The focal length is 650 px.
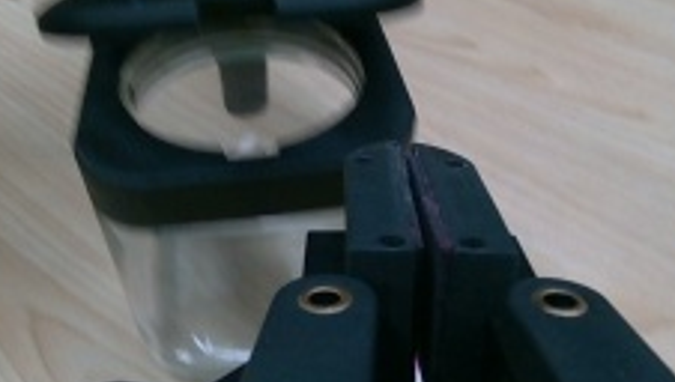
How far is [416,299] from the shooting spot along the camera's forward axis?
0.260ft

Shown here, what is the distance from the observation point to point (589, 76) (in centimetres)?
29.3

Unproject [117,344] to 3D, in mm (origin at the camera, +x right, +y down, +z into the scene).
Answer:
(-65, 45, 194)

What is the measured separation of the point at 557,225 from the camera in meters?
0.228

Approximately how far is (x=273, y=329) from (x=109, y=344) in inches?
5.71

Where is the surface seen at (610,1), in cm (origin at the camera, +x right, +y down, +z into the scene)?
(14.7, -10.2, 34.3)

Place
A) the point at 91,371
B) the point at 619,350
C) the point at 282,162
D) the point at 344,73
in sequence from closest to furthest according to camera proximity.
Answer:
the point at 619,350
the point at 282,162
the point at 344,73
the point at 91,371

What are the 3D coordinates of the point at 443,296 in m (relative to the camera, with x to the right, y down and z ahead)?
(0.012, 0.012, 0.076)

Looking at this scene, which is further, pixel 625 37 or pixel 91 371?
pixel 625 37

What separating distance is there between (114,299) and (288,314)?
0.502 ft

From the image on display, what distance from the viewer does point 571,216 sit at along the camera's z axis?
9.11 inches

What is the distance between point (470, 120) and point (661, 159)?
0.076m

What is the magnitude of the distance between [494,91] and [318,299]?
231 millimetres

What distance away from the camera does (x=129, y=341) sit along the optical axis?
194 millimetres

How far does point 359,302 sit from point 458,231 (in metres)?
0.017

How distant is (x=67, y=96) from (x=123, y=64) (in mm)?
147

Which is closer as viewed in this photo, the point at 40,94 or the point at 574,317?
the point at 574,317

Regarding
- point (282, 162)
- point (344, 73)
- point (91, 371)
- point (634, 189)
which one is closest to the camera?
point (282, 162)

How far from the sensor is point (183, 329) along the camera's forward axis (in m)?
0.173

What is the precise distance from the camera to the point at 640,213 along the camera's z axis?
232mm

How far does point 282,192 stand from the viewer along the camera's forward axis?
0.432 ft

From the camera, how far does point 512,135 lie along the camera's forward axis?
263 millimetres

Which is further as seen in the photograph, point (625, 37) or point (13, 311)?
point (625, 37)
